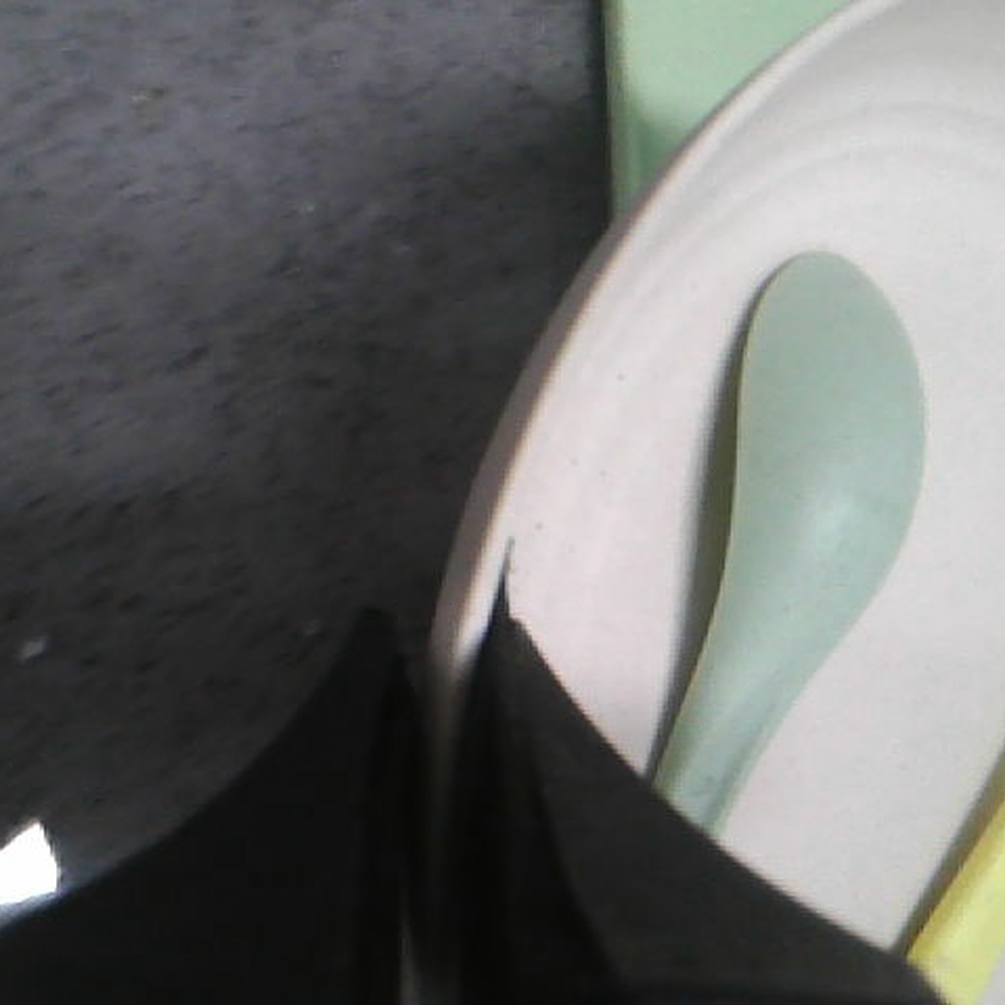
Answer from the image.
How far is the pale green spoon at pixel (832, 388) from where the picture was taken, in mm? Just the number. 178
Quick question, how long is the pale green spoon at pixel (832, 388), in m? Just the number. 0.085
